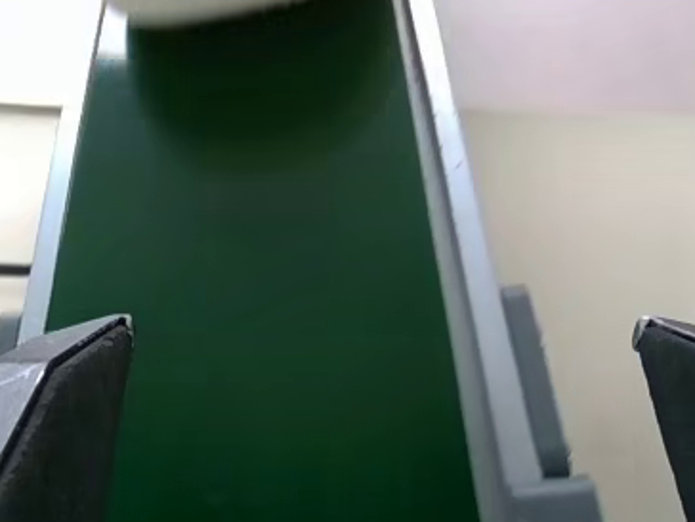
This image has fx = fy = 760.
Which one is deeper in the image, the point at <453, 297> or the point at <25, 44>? the point at <25, 44>
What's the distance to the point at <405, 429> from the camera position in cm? 13.4 cm
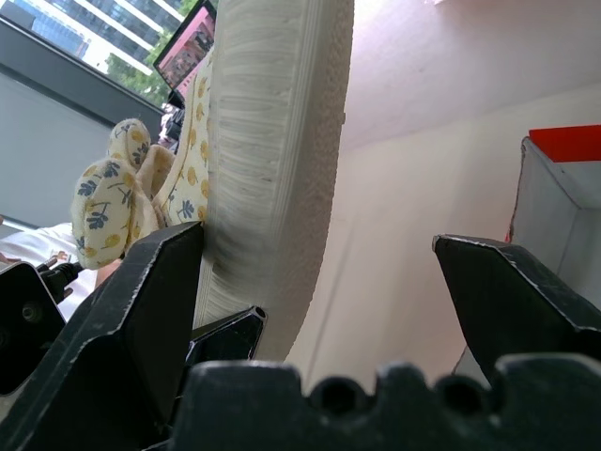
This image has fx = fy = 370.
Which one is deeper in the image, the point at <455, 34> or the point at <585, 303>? the point at <455, 34>
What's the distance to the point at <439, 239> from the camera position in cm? 9.9 cm
